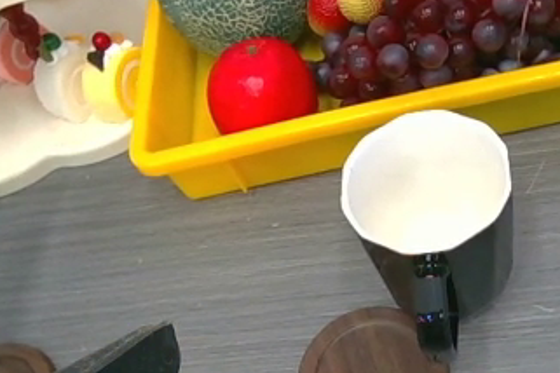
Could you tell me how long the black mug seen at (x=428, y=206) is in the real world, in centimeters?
About 10.8 cm.
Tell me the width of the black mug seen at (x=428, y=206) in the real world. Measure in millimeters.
It's about 73 mm across.
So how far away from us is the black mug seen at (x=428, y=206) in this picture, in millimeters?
It's roughly 341 mm from the lens.
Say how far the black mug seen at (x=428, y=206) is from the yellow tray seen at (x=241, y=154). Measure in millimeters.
It comes to 156 mm.
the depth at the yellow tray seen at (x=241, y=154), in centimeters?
44.0 cm, roughly.
